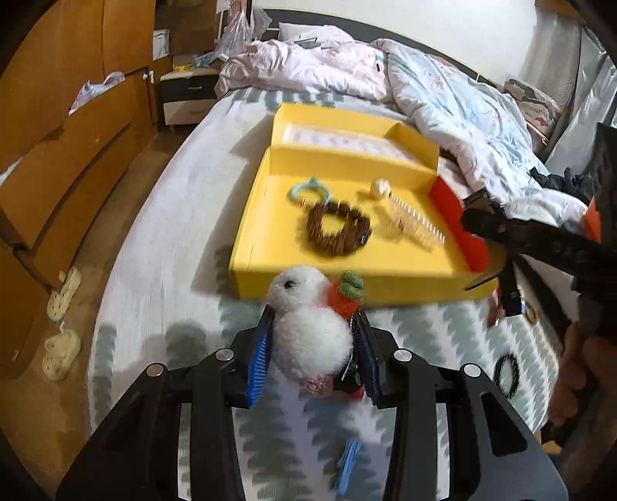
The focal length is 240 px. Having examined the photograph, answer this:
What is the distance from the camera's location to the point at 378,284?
22.5cm

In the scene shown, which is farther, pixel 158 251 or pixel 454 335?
pixel 158 251

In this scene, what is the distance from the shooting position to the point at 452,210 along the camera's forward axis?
35.7 centimetres

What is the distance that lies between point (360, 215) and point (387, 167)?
0.147 metres

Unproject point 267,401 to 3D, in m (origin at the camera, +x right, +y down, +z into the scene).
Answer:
(-0.039, 0.138, 0.185)

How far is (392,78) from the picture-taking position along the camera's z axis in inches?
32.19

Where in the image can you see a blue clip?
(347, 463)

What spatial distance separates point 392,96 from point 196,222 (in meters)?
0.969

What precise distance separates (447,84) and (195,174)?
4.217 feet

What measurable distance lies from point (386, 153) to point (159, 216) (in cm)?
42.3

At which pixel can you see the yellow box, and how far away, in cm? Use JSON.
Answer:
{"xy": [398, 287], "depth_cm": 22.9}

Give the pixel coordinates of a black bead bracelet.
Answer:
[507,370]

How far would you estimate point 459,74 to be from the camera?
3.494 feet

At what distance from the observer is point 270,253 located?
0.284 m

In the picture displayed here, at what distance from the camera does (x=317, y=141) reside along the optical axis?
1.384ft

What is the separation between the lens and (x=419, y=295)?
0.245 metres

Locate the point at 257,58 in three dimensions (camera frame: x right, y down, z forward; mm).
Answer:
(-202, -738, 675)

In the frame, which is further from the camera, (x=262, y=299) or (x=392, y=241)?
(x=392, y=241)

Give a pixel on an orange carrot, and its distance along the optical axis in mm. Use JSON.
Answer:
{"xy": [341, 301], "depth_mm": 97}

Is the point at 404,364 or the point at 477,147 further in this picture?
the point at 477,147

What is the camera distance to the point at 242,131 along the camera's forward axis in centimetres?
47.6
